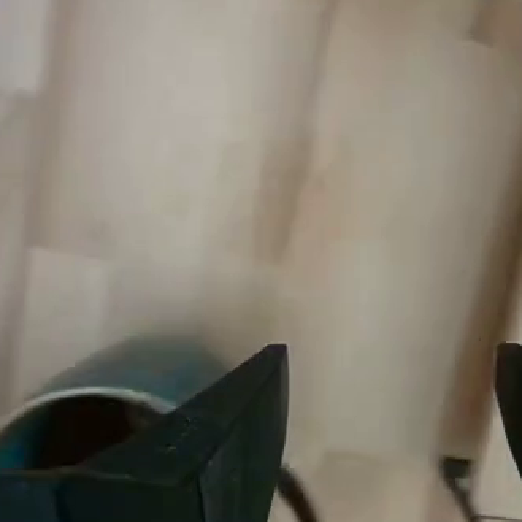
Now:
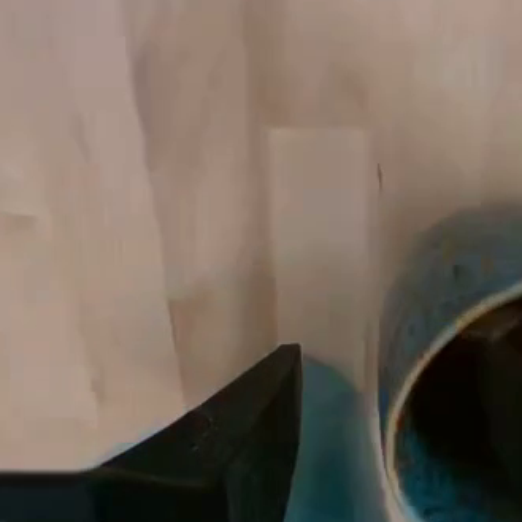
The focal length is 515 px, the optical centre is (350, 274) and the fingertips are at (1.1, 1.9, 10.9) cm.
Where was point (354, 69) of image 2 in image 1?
[107, 220]
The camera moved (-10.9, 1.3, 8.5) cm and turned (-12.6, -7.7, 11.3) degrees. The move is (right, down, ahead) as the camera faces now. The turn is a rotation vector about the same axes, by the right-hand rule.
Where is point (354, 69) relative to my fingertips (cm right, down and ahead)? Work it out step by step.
Match in image 1: (107, 220)
Lens distortion: small
With the camera's turn undone = (107, 220) rotated by (12.6, 7.7, -11.3) degrees = (163, 150)
Disparity in x = 163 − 354 = -191 px
Pixels from centre = 163 − 350 = -187 px
Depth = (focal length × move right − pixels from centre × move ahead) / disparity = (515 × (-10.9) − (-187) × 8.5) / (-191) = (-5613.5 − (-1589.5)) / (-191) = -4024 / (-191) = 21.1 cm
Right of the camera = (x − centre x) × depth / focal length = (354 − 350) × 21.1 / 515 = 0.2 cm
Down from the camera = (y − centre y) × depth / focal length = (69 − 274) × 21.1 / 515 = -8.4 cm
Offset = (right, down, depth) − fingertips = (0.2, -8.4, 21.1) − (1.1, 1.9, 10.9) = (-0.9, -10.3, 10.2) cm
Between the fingers? no
